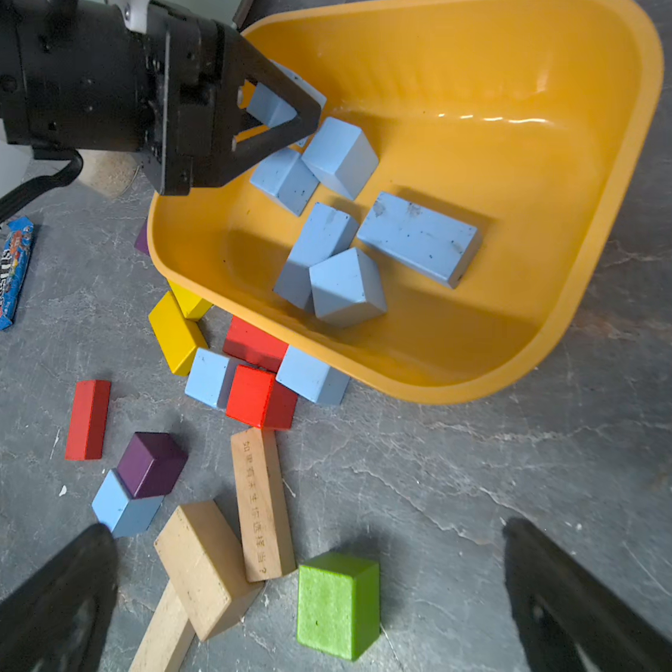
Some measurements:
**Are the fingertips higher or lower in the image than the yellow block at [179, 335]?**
The fingertips are lower in the image.

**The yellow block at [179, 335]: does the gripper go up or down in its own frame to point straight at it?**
To aim directly at the yellow block at [179, 335], the end effector must shift, in its own frame, down.

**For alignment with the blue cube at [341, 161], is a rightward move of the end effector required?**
yes

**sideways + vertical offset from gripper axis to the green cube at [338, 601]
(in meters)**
To line the gripper up with the green cube at [338, 601] in its own frame, it should move 0.013 meters to the right and 0.098 meters down.

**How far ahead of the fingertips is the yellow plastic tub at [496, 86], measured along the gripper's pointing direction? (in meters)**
0.169 meters ahead.

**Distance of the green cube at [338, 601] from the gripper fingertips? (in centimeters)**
Around 10.7 centimeters to the green cube at [338, 601].

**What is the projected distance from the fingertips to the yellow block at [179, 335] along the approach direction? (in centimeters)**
Estimated 19.6 centimeters.

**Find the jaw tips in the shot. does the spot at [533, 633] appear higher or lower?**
The spot at [533, 633] is lower in the shot.

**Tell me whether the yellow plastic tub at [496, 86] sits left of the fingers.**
no

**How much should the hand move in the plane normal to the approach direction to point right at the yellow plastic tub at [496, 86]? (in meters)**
Move the gripper 0.095 meters to the right and 0.093 meters up.

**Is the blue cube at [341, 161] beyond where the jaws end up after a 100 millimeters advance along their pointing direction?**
yes

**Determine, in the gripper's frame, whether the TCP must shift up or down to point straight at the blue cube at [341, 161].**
For pointing at the blue cube at [341, 161], the required vertical shift in the gripper's own frame is up.

